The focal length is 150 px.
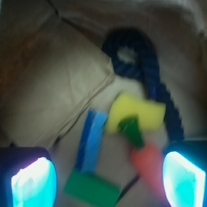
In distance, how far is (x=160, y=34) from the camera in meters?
0.132

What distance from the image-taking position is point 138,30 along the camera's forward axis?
0.463ft

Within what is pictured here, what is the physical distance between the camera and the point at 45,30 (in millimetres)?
165

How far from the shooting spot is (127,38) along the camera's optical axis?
0.476 feet

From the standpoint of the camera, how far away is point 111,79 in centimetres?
16.8

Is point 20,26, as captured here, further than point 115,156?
No

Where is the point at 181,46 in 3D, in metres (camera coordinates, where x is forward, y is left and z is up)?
(0.130, -0.071, 0.052)

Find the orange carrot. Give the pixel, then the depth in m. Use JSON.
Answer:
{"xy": [147, 167], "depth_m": 0.140}

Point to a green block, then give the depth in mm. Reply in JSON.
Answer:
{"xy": [92, 189], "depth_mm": 160}

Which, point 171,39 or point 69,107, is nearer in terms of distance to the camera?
point 171,39

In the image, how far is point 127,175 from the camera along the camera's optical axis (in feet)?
0.555

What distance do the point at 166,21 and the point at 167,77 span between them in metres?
0.064

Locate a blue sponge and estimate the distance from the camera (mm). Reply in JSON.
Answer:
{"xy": [92, 138], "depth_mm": 146}

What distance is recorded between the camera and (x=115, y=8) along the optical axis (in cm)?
12.5

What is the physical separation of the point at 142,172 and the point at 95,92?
0.097 meters

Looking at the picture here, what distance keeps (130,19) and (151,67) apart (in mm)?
48

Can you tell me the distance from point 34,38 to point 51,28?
0.88 inches

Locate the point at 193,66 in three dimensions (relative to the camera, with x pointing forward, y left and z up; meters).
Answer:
(0.141, -0.088, 0.036)

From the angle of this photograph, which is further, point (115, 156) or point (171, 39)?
point (115, 156)

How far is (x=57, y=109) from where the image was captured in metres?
0.172
